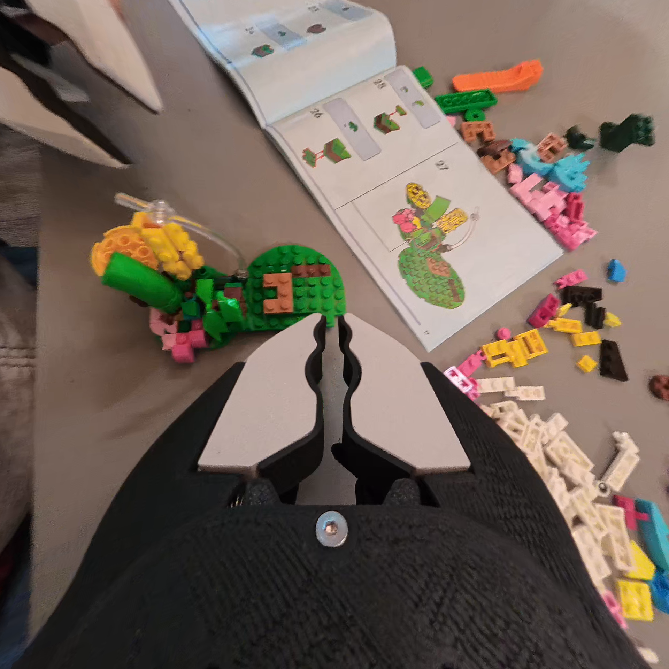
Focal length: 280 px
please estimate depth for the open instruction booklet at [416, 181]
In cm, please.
20.2
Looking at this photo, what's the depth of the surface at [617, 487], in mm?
159
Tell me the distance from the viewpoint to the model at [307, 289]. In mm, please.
169
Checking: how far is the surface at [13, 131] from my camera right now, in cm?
97.7
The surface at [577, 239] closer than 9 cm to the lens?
no
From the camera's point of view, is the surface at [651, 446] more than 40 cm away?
no
